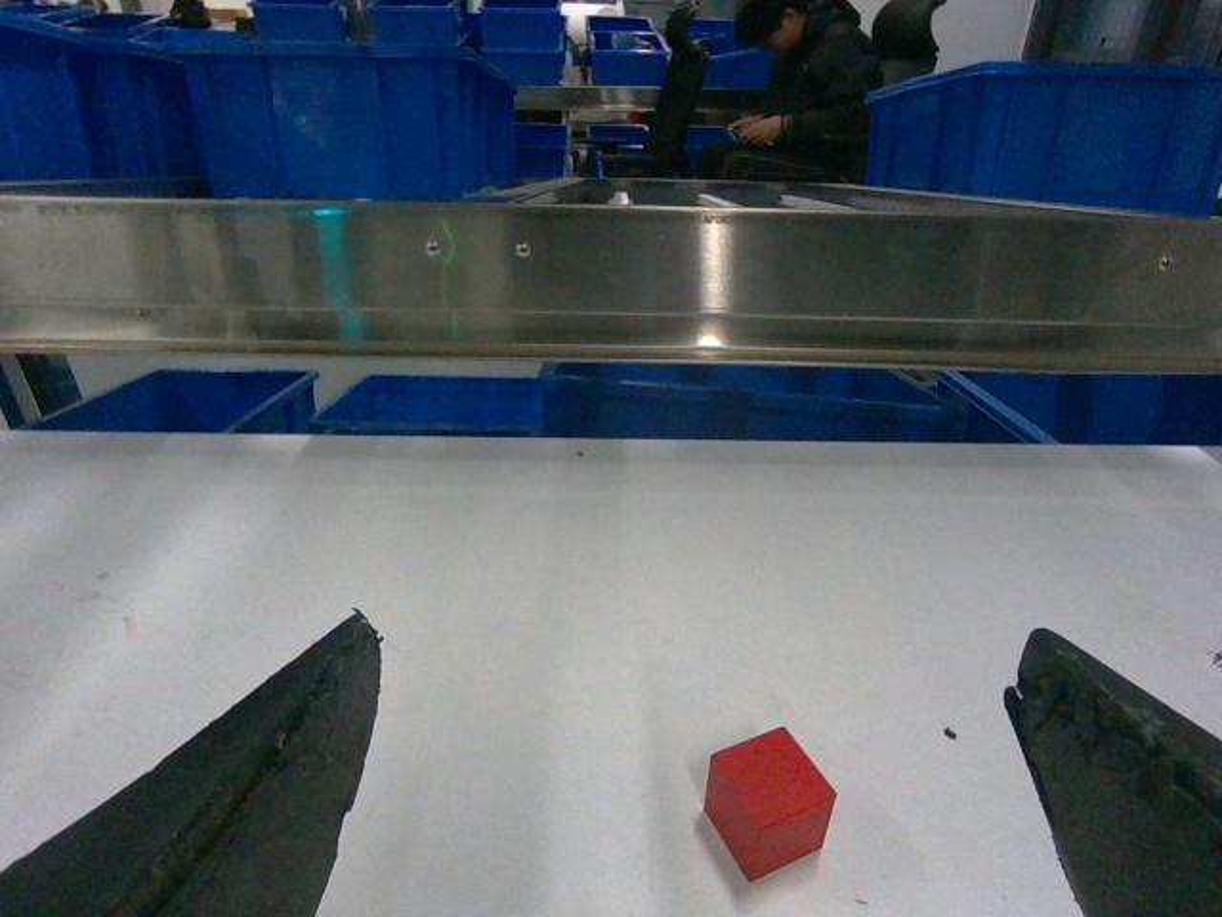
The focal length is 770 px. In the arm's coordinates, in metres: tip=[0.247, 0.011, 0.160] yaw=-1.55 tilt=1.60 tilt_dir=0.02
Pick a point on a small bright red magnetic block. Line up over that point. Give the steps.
Small bright red magnetic block: at (770, 801)
Going straight down, the gripper lands: below the image
Gap right in the image ≈ 0.044 m
Gap up in the image ≈ 0.110 m
Image right, in the arm's axes = (cos(yaw), sin(yaw)) = (cos(-1.55), sin(-1.55)) = (0.021, -1.000)
Image up, in the arm's axes = (-sin(yaw), cos(yaw)) = (1.000, 0.021)
Move = gap right × image right + gap up × image up = 0.044 × (0.021, -1.000) + 0.110 × (1.000, 0.021) = (0.111, -0.042) m
Goal = tip + move = (0.247, 0.011) + (0.111, -0.042) = (0.358, -0.031) m
Distance to move = √(0.111² + (-0.042)²) = 0.119 m
Lined up already (within 0.02 m)? 0.119 ≥ 0.02, so no
